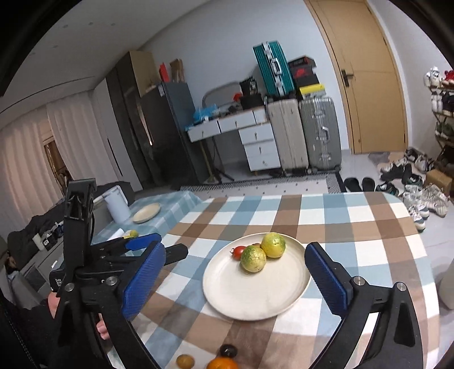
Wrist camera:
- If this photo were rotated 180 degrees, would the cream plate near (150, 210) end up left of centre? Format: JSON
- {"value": "no"}
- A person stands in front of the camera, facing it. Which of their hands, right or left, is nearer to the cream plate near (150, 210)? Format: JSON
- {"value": "right"}
